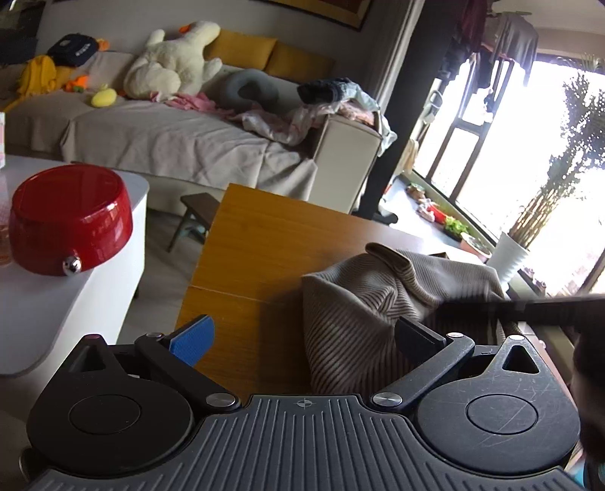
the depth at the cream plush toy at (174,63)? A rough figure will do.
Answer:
Roughly 1164mm
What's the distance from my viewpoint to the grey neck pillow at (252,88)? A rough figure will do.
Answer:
Roughly 1337mm
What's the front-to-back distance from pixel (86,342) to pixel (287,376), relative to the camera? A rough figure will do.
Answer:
Roughly 135mm
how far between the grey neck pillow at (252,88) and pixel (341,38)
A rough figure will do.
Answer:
Roughly 730mm
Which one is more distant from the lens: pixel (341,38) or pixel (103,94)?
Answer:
Pixel (341,38)
